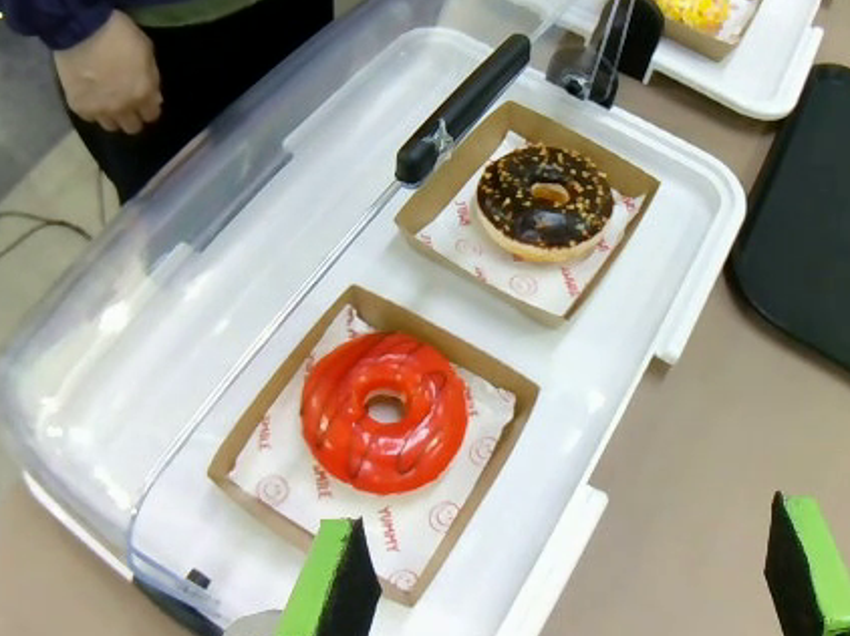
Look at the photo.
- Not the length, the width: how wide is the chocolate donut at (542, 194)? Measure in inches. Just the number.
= 3.6
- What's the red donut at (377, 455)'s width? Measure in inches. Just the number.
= 3.6
